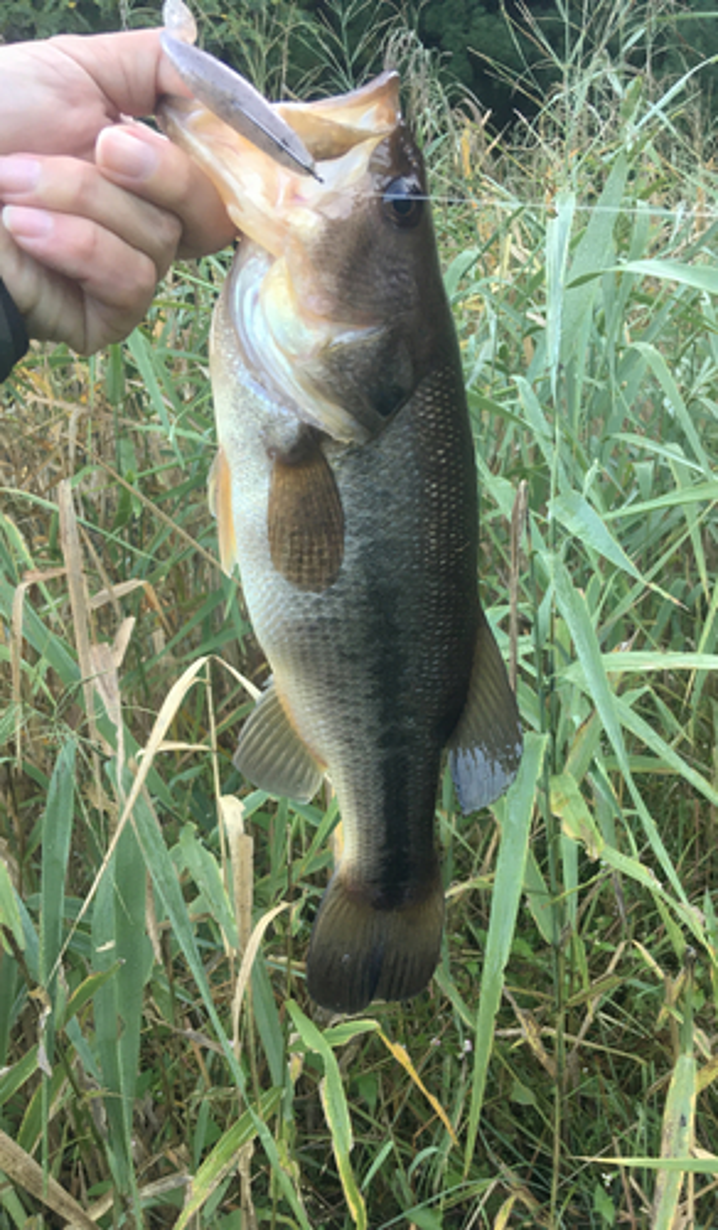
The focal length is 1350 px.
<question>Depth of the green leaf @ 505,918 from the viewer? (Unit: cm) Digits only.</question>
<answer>64</answer>
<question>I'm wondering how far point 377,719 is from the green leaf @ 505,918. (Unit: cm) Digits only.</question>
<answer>11</answer>
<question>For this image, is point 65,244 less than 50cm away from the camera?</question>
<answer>no</answer>
